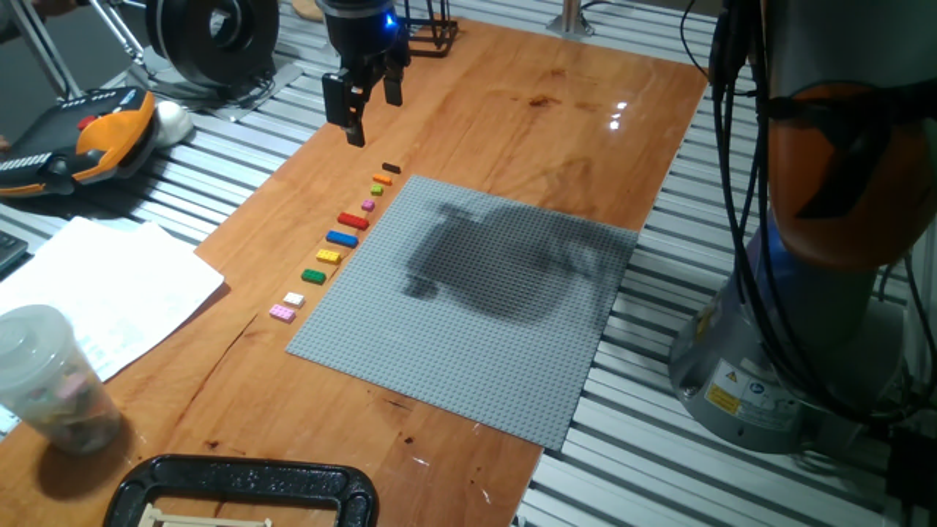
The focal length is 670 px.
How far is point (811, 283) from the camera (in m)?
0.54
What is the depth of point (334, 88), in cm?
72.6
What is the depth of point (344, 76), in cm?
73.1
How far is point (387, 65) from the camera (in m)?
0.78
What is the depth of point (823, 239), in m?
0.51
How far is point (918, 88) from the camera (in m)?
0.45
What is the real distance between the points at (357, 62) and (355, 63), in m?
0.004
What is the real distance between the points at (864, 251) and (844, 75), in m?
0.13
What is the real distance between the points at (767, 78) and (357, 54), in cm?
41.5
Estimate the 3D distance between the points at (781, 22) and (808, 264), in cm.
18.4
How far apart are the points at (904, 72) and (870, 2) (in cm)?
5.2
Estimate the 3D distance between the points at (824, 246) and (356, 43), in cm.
49.2
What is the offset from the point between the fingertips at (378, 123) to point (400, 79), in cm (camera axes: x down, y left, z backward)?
-5.4, -2.7, 0.1
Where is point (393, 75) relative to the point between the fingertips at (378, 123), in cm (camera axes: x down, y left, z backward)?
-5.9, -1.9, 0.5
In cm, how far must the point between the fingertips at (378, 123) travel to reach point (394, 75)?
6.2
